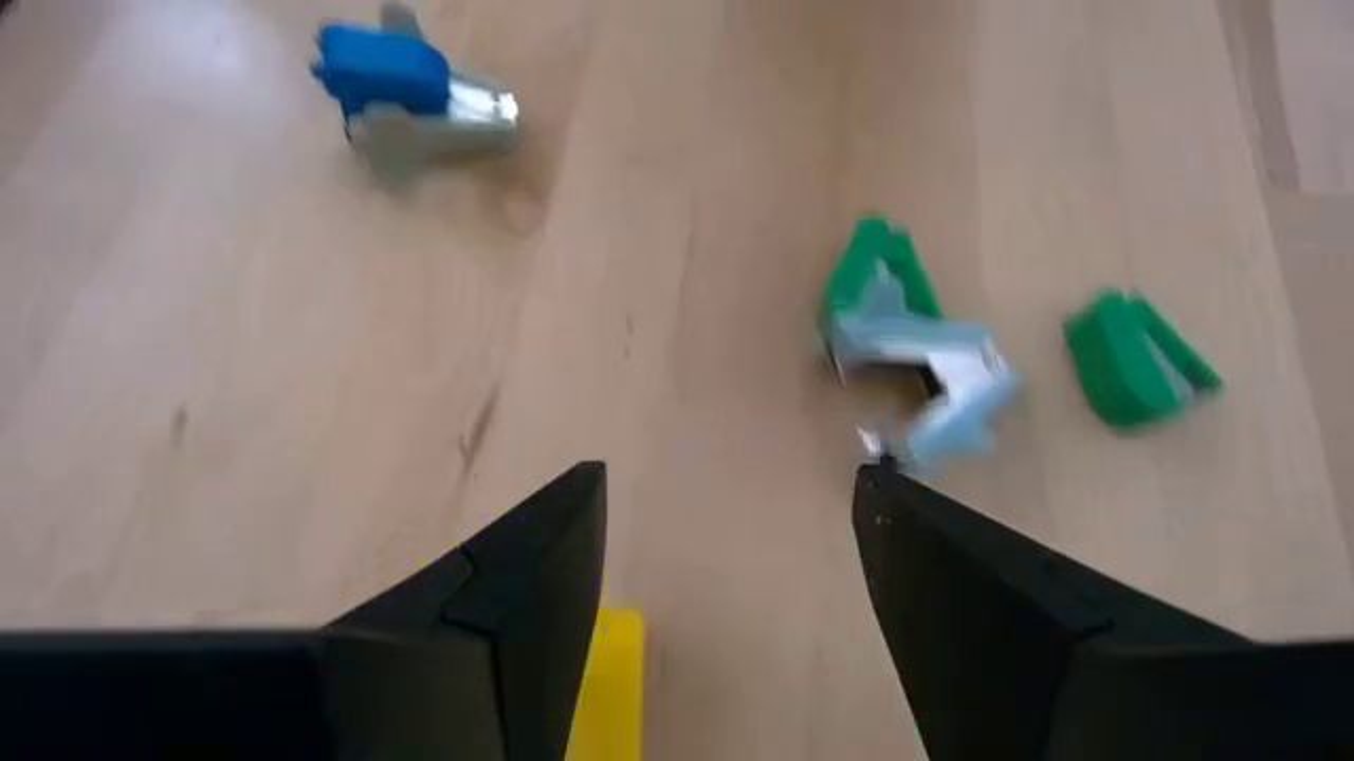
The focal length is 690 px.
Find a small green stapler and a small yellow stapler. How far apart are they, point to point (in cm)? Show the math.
Small green stapler: at (1139, 354), depth ≈ 18.7 cm
Small yellow stapler: at (614, 681), depth ≈ 15.1 cm
Difference in the image plane ≈ 15.9 cm
Depth difference = 18.7 - 15.1 = 3.6 cm
Straight-line distance = √(difference in the image plane² + depth difference²) = √(15.9² + 3.6²) = 16.3 cm
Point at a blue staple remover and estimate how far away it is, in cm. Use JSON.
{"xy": [403, 79], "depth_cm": 20.5}
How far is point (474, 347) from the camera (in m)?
0.206
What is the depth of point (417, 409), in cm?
19.9
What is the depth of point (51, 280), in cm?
21.6
